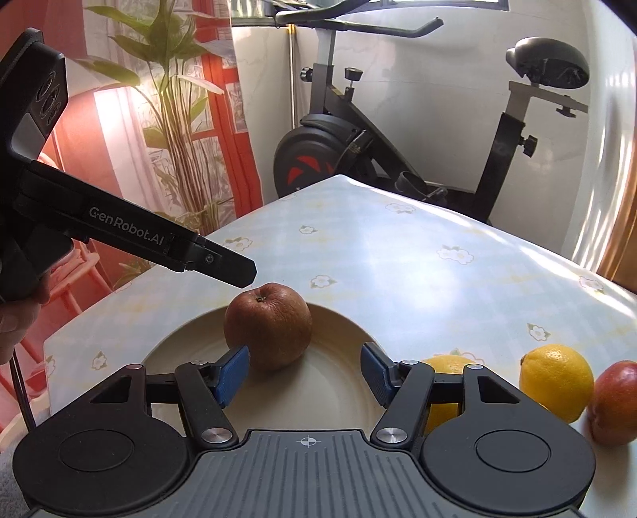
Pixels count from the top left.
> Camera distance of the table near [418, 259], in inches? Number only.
12.9
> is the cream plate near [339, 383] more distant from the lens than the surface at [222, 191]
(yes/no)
No.
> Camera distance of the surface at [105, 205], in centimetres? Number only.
9.5
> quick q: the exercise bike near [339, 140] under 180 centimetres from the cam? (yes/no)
Yes.
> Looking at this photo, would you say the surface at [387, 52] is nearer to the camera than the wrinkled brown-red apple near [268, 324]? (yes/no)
No.
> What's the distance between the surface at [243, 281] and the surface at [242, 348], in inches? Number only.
2.8
